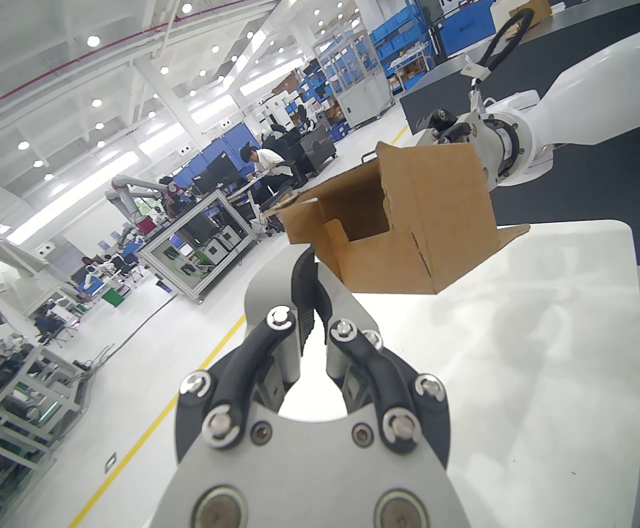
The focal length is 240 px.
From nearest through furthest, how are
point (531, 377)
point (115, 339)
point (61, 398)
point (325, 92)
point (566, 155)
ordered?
point (531, 377), point (566, 155), point (61, 398), point (115, 339), point (325, 92)

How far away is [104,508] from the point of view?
4.463ft

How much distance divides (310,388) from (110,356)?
4210mm

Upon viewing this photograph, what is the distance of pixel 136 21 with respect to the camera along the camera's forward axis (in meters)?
4.68

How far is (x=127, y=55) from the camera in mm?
5040

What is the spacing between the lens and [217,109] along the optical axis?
727.6 cm

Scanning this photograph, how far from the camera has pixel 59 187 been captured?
607.2cm

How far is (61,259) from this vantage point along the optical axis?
6.36 meters

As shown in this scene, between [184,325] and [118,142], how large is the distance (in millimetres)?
7164

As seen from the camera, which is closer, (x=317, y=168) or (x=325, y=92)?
(x=317, y=168)

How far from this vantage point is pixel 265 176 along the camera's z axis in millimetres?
3180

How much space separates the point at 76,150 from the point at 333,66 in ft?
24.14

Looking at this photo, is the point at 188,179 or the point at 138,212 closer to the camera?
the point at 138,212

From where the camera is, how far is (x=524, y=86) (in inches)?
25.64

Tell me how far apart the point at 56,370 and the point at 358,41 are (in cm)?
742.5

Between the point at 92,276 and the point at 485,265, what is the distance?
317.36 inches

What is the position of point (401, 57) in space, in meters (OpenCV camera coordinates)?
(1.874, -4.351, 4.715)

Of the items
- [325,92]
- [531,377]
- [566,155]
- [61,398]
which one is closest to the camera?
[531,377]

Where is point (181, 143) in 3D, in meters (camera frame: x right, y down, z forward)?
(-4.149, -3.913, 7.393)

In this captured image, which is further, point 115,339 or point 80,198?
point 80,198

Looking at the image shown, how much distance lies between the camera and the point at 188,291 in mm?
2748

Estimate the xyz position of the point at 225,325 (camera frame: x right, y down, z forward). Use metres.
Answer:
(-0.788, 0.543, 2.166)

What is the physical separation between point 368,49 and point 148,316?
6.41 metres
